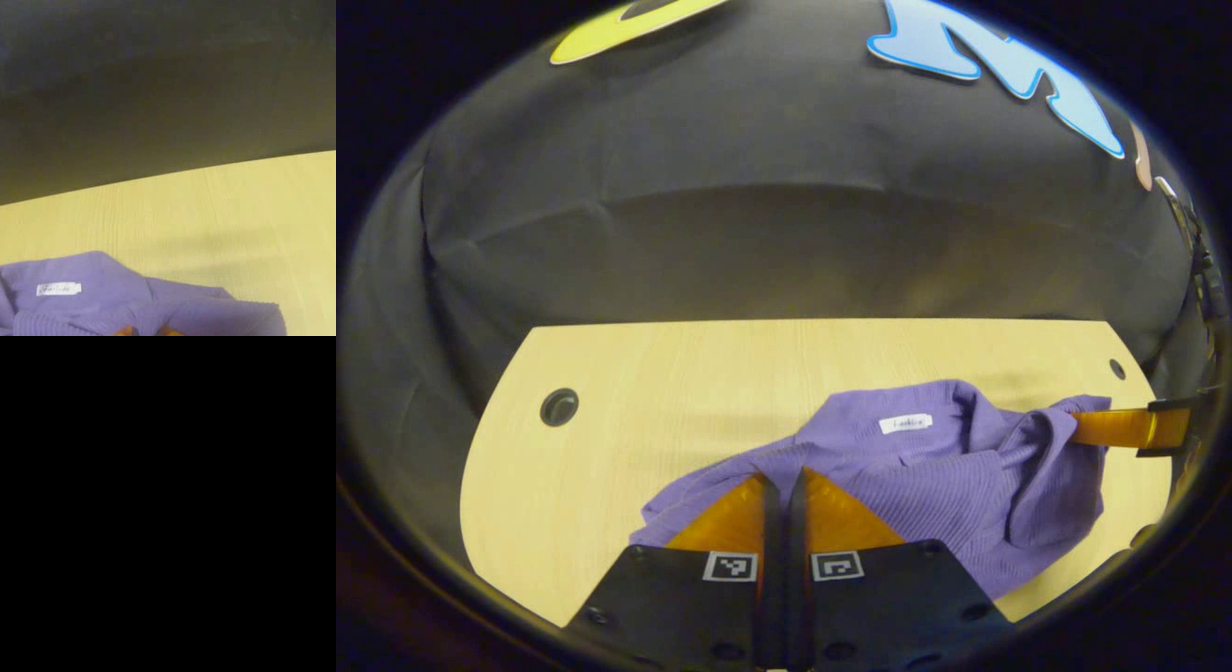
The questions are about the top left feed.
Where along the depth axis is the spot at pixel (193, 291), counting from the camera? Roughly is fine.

Close to 8 inches.

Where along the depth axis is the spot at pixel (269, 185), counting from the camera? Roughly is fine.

Close to 12 inches.

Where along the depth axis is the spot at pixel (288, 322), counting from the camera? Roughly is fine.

Close to 7 inches.

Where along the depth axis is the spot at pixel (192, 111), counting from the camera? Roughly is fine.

Close to 12 inches.

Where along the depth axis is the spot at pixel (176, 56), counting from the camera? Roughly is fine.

Close to 10 inches.

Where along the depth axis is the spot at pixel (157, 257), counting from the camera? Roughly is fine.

Close to 10 inches.

